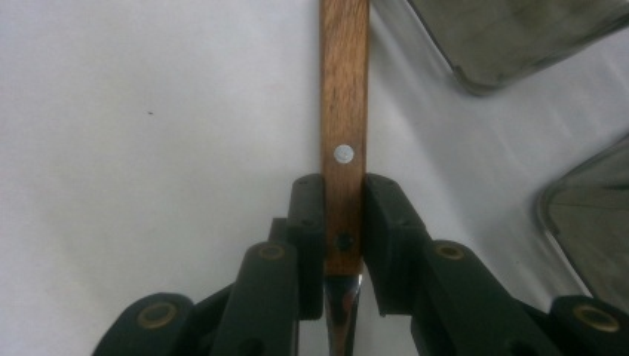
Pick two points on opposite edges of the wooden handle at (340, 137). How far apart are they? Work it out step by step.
Real span ≈ 1.2 cm
Edges: (321, 137), (365, 137)
Span in pixels = 365 - 321 = 44 px
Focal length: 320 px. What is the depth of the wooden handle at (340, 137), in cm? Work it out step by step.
Distance = focal length * real span / span in pixels = 320 * 1.2 / 44 = 8.7 cm
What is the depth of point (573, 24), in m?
0.07
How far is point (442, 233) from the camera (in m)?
0.11
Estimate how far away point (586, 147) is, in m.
0.11
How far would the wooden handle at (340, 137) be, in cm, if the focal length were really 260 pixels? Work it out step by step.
Distance = focal length * real span / span in pixels = 260 * 1.2 / 44 = 7.1 cm
